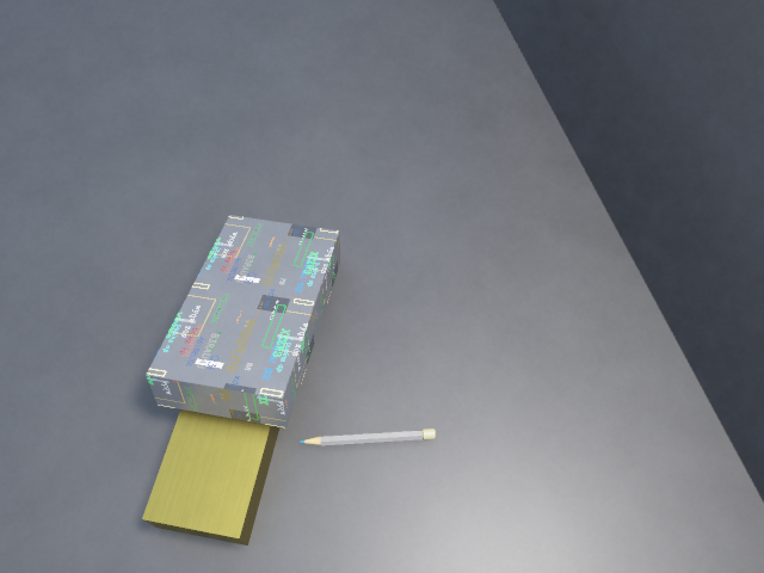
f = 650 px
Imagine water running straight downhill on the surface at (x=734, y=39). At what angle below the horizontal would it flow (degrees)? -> 90
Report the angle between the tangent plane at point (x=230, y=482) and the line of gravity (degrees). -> 90
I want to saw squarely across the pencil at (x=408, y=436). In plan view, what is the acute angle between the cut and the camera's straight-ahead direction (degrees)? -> 3
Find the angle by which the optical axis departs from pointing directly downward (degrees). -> 30
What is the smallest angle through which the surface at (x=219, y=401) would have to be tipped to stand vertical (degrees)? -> 13
